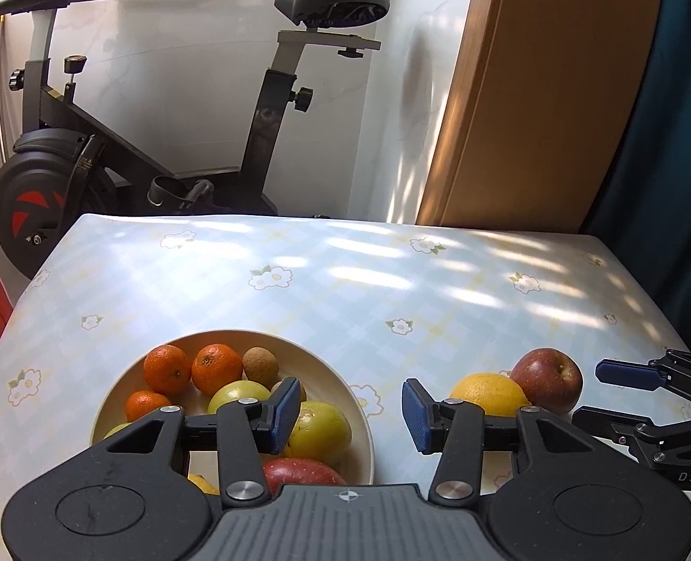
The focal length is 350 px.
From the camera's viewpoint, the farther of point (353,50) and point (437,320) is point (353,50).
Between point (149,422) and point (82,131), the greater distance from the camera belongs to point (82,131).
Point (531,168) lies at a distance from point (149,422) of about 56.1 centimetres.
